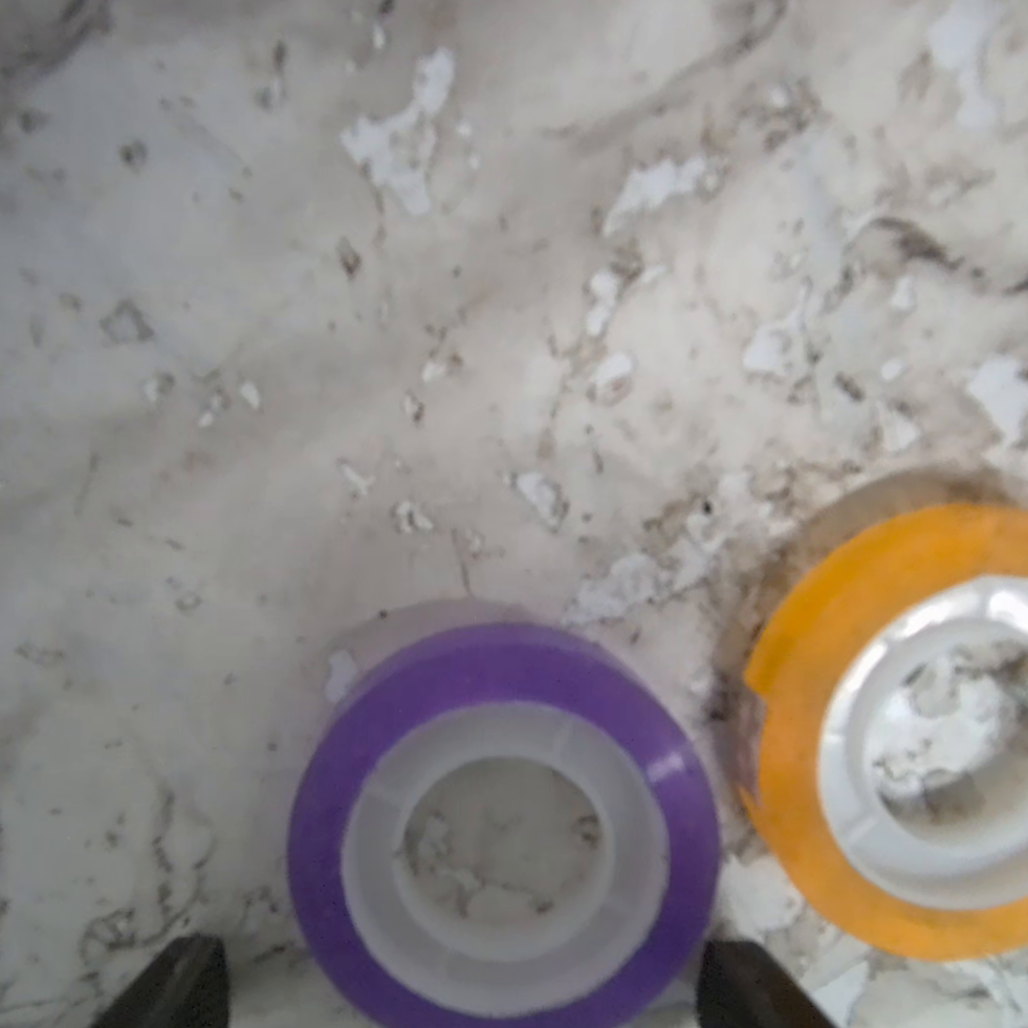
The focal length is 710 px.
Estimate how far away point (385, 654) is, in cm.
8.8
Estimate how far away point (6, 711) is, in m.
0.088
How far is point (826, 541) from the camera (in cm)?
8.7
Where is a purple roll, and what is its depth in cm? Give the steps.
Pixel: (503, 689)
Opposite edges: (355, 687), (644, 1006)
Apparent size = sqrt((644 - 355)**2 + (1006 - 687)**2) = 430 px
Physical size ~ 5.3 cm
Depth = focal length * physical size / apparent size = 710 * 5.3 / 430 = 8.8 cm
